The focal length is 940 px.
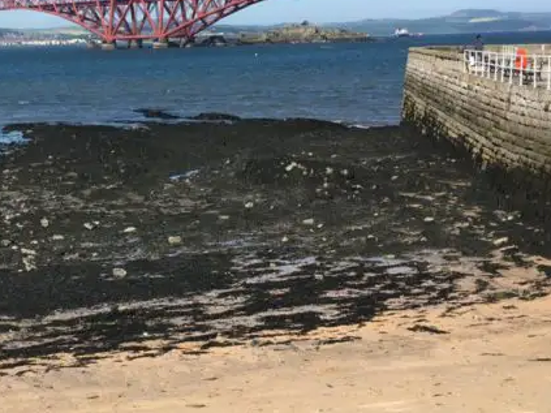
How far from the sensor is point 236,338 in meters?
10.0

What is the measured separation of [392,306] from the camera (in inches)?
450

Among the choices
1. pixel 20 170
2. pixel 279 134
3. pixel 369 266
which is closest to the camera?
pixel 369 266

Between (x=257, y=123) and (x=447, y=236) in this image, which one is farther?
(x=257, y=123)

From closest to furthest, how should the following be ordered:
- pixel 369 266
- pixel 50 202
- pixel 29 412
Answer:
pixel 29 412
pixel 369 266
pixel 50 202

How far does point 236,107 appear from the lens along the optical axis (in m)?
48.3

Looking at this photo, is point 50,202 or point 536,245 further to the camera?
point 50,202

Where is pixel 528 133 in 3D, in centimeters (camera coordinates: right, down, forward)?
(550, -164, 2164)

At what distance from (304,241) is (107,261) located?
337 centimetres

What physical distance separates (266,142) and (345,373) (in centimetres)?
2242

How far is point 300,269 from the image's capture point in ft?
44.5

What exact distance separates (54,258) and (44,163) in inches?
482

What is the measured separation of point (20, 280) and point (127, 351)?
3.76m

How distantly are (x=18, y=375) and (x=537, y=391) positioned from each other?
177 inches

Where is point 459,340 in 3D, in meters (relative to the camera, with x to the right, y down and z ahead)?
(1.80, 1.33, 9.80)

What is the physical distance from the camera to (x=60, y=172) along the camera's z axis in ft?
78.2

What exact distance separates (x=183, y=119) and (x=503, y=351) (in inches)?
1290

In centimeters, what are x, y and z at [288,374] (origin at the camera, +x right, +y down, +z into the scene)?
(10, 150, 860)

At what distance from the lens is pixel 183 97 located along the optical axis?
188ft

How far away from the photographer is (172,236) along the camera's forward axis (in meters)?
15.8

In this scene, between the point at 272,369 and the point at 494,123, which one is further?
the point at 494,123

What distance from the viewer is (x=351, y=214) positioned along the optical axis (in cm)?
1788

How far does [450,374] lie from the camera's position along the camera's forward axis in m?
8.50
